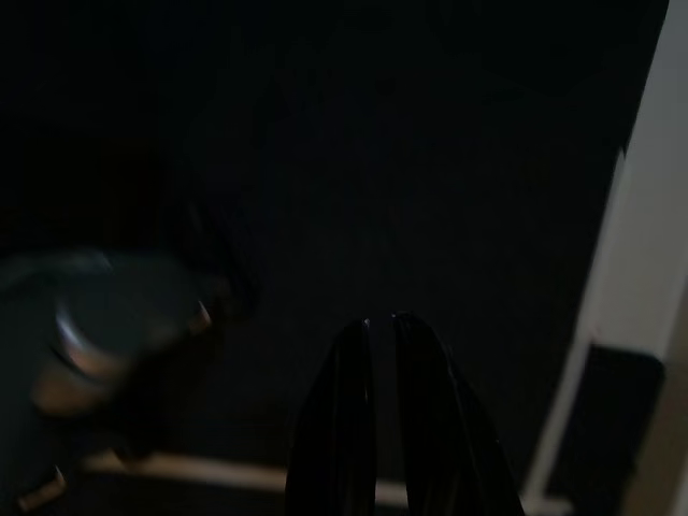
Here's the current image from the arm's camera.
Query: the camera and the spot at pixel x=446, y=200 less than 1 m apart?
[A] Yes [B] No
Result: [A] Yes
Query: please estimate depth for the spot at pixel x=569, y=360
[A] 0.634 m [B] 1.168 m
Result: [A] 0.634 m
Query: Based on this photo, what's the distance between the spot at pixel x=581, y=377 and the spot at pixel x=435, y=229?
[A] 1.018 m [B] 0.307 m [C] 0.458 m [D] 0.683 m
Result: [B] 0.307 m
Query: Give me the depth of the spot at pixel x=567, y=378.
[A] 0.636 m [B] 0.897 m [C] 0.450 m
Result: [A] 0.636 m
